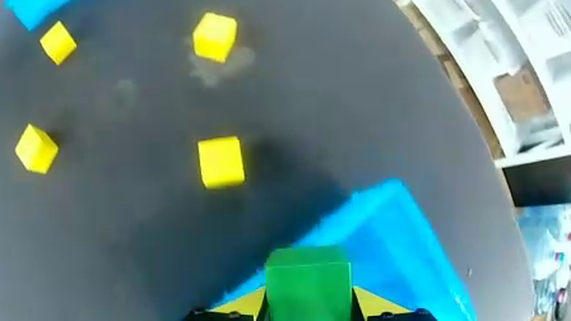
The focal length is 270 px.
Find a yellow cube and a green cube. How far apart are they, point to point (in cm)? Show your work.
Yellow cube: at (219, 156), depth ≈ 18.1 cm
Green cube: at (307, 278), depth ≈ 10.0 cm
Gap in the image plane ≈ 8.9 cm
Depth gap = 18.1 - 10.0 = 8.1 cm
Straight-line distance = √(gap in the image plane² + depth gap²) = √(8.9² + 8.1²) = 12.0 cm
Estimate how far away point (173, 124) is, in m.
0.198
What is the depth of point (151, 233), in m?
0.185
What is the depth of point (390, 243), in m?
0.227
